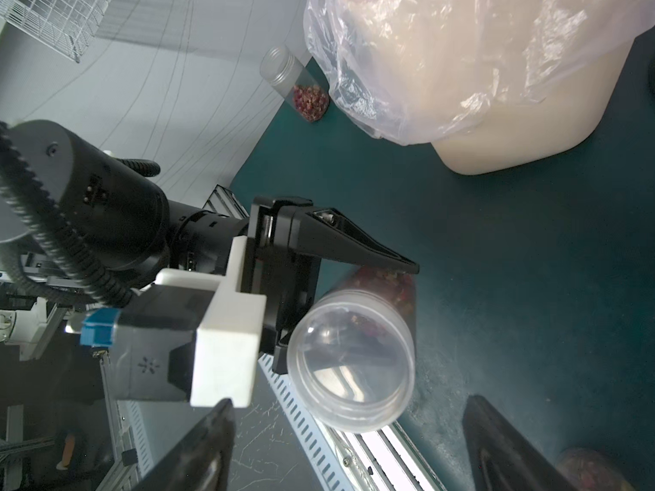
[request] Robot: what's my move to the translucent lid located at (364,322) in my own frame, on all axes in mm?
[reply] That's 7 millimeters right, 2 millimeters up and 41 millimeters forward.
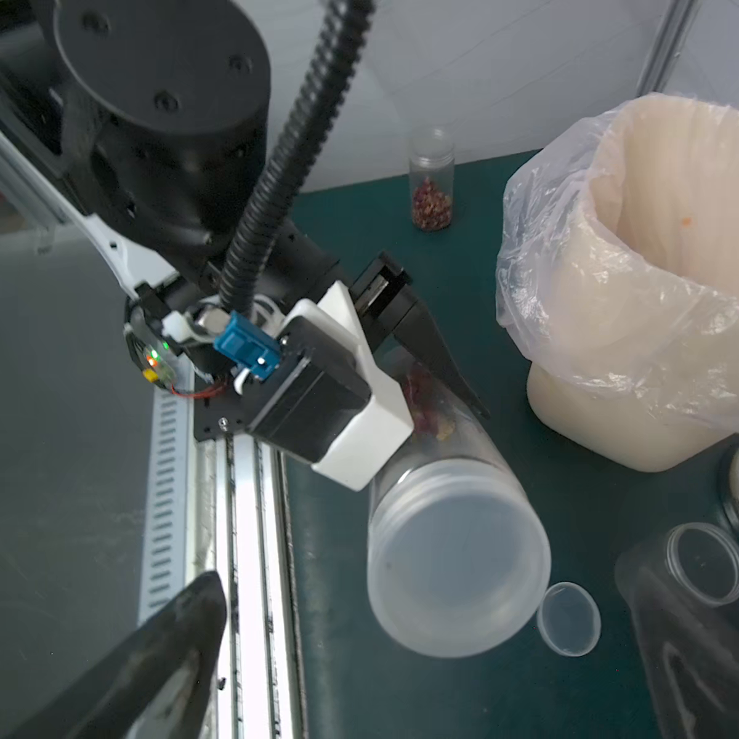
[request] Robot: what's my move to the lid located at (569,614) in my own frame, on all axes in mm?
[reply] That's 132 millimeters right, 286 millimeters down and 188 millimeters forward.
